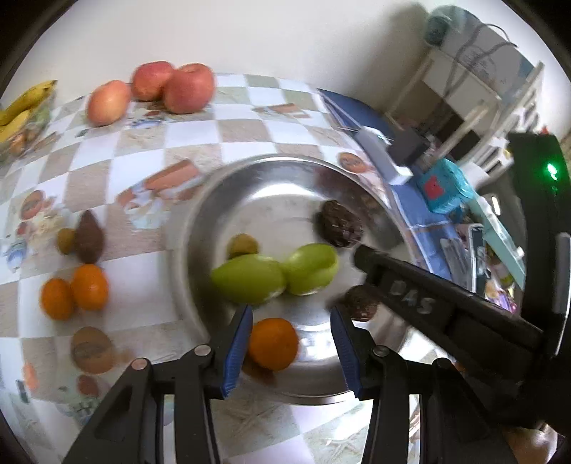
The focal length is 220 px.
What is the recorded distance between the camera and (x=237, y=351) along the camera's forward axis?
0.280ft

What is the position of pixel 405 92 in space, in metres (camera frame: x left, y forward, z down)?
(-0.315, 0.414, -0.428)

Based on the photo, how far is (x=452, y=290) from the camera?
57 mm

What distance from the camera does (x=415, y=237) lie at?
272mm

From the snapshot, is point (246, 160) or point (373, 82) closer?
point (246, 160)

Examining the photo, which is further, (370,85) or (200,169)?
(370,85)

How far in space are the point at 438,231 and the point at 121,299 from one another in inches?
17.39

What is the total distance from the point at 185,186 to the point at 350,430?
0.930ft

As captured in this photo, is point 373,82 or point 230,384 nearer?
point 230,384

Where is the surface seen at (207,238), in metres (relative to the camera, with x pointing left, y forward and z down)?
(0.067, 0.172, -0.010)

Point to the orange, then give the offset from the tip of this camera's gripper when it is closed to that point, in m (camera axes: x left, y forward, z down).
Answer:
[273, 343], offset (0.010, 0.009, 0.028)

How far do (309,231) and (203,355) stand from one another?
0.560ft

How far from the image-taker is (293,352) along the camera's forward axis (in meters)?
0.14

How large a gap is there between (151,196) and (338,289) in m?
0.20

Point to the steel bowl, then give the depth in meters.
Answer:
(200, 228), 0.163 meters

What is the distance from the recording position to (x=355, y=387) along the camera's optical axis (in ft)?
0.22

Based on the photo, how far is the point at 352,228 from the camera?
0.20 m

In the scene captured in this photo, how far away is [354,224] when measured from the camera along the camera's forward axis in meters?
0.20

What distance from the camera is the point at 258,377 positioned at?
12.9cm
